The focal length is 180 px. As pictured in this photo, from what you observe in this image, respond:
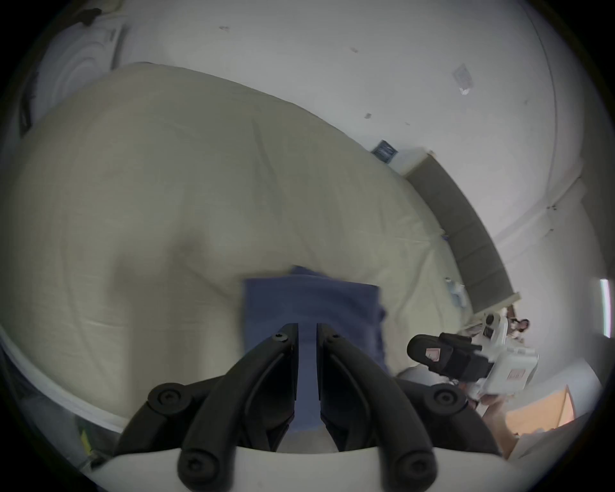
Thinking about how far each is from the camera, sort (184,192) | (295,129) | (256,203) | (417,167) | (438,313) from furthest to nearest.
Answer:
(417,167), (295,129), (438,313), (256,203), (184,192)

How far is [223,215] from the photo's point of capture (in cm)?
24.1

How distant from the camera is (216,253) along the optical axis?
211 mm

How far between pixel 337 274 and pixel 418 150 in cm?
137.5

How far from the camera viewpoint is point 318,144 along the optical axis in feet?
1.784

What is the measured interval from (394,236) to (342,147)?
1.401 ft

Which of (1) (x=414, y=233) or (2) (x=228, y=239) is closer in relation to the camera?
(2) (x=228, y=239)

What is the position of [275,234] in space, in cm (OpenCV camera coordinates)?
(-4.9, -1.9, 27.4)

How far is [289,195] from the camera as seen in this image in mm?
334

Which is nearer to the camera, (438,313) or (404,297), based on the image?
(404,297)

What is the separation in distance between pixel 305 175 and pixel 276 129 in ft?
0.713

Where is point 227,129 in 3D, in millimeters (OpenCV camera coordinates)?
(-192, -281, 348)

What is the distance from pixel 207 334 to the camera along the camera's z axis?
162 mm

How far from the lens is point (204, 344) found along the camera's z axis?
0.154m

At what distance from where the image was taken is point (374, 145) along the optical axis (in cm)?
108.3

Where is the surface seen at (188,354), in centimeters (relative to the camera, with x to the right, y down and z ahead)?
(-12.3, 11.1, 14.0)

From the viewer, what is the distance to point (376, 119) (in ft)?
3.015

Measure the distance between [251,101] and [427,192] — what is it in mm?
1266

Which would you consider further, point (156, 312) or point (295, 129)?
point (295, 129)

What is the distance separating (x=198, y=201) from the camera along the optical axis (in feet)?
0.754

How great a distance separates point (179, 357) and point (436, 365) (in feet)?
1.011

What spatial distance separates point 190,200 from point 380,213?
0.473 metres

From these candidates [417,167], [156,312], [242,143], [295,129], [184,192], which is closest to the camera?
[156,312]
